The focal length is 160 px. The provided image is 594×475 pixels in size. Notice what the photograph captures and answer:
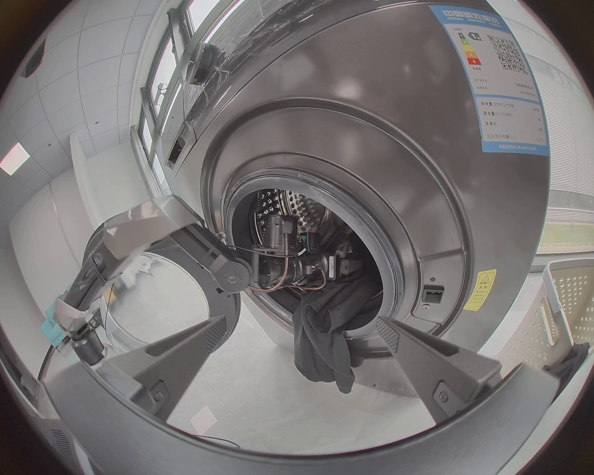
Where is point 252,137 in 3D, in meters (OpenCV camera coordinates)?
(-0.050, -0.112, 0.160)

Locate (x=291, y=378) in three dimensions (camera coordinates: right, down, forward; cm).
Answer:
(-2.0, 51.1, 46.4)

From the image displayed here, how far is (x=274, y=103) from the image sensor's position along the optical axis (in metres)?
0.121

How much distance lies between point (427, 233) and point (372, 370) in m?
0.350

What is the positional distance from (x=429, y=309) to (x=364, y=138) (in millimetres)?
190

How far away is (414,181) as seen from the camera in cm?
10.0

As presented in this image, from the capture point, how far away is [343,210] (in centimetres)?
14.5

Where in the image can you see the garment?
(328, 340)

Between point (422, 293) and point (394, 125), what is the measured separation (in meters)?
0.164

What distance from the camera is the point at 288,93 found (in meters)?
0.109

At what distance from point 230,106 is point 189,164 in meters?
0.172

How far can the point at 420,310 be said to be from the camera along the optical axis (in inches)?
5.89

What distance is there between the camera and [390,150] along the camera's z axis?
0.322 feet

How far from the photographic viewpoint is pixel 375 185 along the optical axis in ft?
0.399

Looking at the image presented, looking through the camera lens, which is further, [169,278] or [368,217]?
[169,278]

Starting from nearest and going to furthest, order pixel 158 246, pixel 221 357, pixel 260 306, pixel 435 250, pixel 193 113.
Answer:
pixel 435 250, pixel 193 113, pixel 158 246, pixel 260 306, pixel 221 357

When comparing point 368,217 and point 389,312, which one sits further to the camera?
point 389,312

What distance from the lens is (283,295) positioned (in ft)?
1.250
